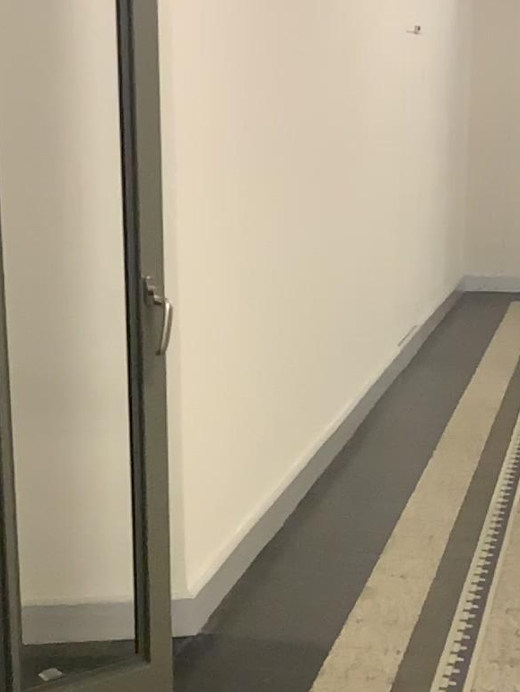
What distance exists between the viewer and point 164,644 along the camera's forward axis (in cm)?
344

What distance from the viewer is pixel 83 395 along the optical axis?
12.2 feet

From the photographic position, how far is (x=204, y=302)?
161 inches

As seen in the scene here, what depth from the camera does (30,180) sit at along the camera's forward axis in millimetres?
3646

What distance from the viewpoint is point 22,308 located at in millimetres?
3734

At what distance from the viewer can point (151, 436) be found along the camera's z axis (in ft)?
10.9

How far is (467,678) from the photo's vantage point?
3.65 meters

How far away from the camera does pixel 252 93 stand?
14.5ft
